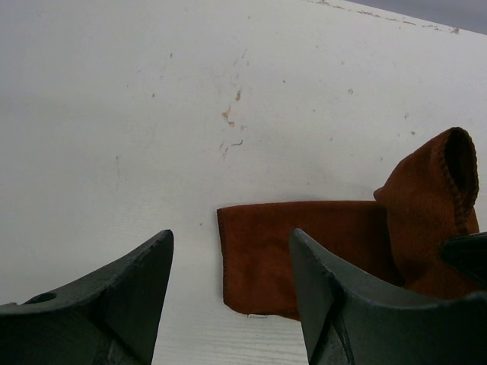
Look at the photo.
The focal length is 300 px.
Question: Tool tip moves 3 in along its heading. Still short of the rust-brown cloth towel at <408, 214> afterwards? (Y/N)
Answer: N

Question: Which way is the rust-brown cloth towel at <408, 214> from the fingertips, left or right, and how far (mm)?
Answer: right: 122

